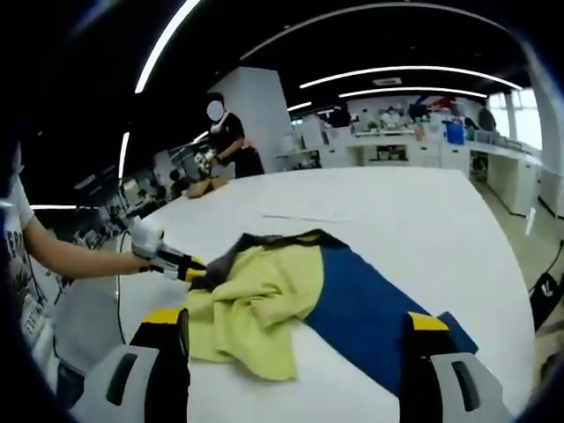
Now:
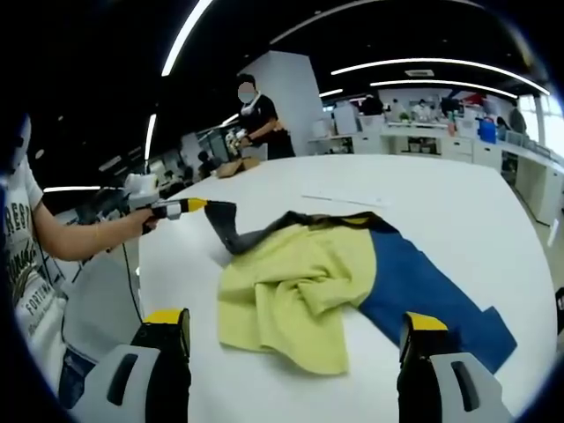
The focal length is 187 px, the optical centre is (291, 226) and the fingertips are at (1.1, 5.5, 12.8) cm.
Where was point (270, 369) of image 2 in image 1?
[230, 377]
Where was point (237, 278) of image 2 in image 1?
[199, 297]
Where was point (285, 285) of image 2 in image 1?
[240, 302]
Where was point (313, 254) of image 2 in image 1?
[265, 272]
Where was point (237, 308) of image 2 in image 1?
[199, 324]
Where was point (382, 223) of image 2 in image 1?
[332, 239]
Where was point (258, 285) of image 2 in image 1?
[216, 302]
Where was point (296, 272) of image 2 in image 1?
[248, 290]
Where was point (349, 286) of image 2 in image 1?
[295, 301]
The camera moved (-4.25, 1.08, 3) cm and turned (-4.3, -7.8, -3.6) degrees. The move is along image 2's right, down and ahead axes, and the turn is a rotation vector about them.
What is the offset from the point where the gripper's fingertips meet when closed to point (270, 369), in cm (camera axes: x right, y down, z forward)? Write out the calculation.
Match in image 1: (230, 377)
Lens distortion: too large to triangulate
Depth ≈ 17.5 cm
Right of the camera ≈ -2.5 cm
Down from the camera ≈ 17.1 cm
Offset = (right, down, depth) − fingertips = (-2.5, 17.1, 17.5) − (1.1, 5.5, 12.8) = (-3.6, 11.6, 4.7) cm
Between the fingers? no
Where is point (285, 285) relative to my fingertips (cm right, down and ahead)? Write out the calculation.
Match in image 1: (240, 302)
Lens distortion: too large to triangulate
Depth ≈ 27.0 cm
Right of the camera ≈ -0.8 cm
Down from the camera ≈ 8.8 cm
Offset = (right, down, depth) − fingertips = (-0.8, 8.8, 27.0) − (1.1, 5.5, 12.8) = (-1.9, 3.3, 14.2) cm
Between the fingers? no
